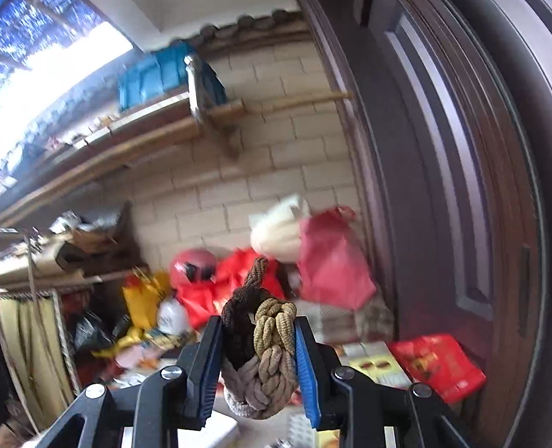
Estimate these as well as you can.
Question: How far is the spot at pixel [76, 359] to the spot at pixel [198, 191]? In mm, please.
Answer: 1136 millimetres.

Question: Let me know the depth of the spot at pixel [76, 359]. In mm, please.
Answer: 929 millimetres.

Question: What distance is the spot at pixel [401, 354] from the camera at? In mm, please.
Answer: 742 millimetres.

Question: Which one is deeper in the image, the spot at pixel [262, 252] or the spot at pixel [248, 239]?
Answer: The spot at pixel [248, 239].

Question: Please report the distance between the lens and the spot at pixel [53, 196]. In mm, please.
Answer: 1040 millimetres.

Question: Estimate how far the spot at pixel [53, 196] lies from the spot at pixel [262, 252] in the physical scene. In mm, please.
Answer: 1177 millimetres.

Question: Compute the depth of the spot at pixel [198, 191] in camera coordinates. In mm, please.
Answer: 1328 millimetres.

